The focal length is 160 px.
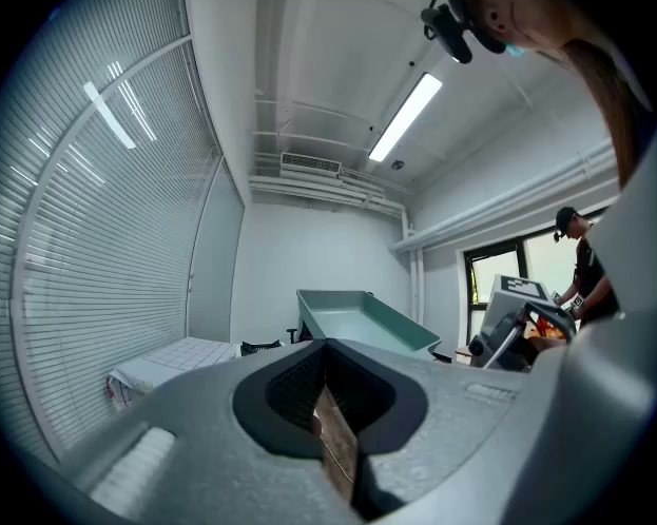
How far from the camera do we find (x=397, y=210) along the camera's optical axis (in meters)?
2.836

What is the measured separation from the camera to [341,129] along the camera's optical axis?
6.394 feet

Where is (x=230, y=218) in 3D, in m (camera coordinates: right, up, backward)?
(-1.230, 0.549, -1.782)

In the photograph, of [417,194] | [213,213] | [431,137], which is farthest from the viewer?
[417,194]

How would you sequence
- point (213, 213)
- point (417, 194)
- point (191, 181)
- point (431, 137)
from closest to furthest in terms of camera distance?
point (191, 181)
point (213, 213)
point (431, 137)
point (417, 194)

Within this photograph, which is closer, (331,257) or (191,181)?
(191,181)

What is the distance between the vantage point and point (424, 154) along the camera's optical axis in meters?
2.115

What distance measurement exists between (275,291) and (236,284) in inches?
23.37

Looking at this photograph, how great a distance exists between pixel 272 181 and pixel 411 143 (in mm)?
2255

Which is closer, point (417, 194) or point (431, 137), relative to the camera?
point (431, 137)

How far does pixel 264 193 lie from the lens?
2627mm

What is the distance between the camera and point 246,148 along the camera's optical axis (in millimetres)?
1757

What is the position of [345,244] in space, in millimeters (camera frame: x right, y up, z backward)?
(301, 330, -2814)

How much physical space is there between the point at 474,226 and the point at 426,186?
129.9 cm

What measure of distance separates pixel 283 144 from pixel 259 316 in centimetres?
279.2

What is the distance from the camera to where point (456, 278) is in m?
2.114

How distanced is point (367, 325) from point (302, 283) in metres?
2.290

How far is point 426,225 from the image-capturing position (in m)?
2.576

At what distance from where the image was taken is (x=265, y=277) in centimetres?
236.4

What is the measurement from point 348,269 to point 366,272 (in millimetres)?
347

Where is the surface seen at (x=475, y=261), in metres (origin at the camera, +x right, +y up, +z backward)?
(2.431, 0.004, -2.101)

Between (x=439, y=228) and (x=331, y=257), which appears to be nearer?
(x=439, y=228)

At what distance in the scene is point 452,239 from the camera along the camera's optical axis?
2204 mm
